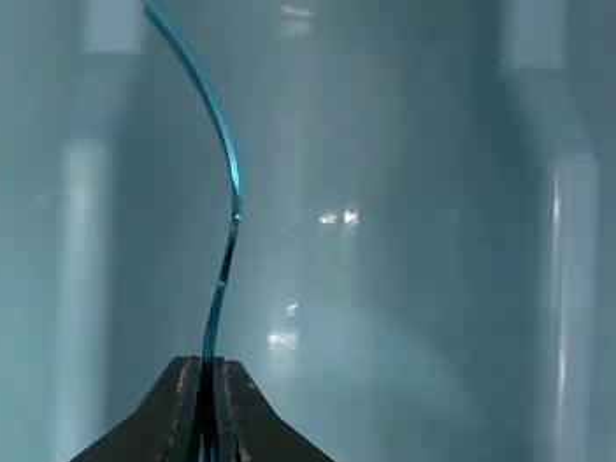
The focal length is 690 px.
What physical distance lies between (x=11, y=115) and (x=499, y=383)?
0.566 feet

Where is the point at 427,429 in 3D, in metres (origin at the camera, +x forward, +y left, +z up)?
(0.228, -0.038, -0.064)

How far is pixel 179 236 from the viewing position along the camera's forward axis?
8.76 inches

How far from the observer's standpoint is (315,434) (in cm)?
22.7

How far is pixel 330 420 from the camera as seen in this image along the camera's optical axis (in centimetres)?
22.8

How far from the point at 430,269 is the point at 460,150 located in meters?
0.039

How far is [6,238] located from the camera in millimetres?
217

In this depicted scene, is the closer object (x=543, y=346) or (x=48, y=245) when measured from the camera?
(x=543, y=346)

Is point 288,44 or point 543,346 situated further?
point 288,44

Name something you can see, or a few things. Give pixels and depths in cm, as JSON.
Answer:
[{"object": "divider", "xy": [109, 69], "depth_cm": 18.5}, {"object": "teal utensil", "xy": [236, 180], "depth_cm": 22.9}]

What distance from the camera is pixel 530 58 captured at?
0.660 ft

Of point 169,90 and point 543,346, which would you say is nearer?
point 543,346

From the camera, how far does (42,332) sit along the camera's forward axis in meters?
0.215

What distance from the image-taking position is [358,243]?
23.3 centimetres

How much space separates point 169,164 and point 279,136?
0.131ft

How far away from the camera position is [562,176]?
7.14 inches

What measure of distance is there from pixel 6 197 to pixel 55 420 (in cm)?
9.1

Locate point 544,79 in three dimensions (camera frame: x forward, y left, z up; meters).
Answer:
(0.199, -0.062, 0.040)
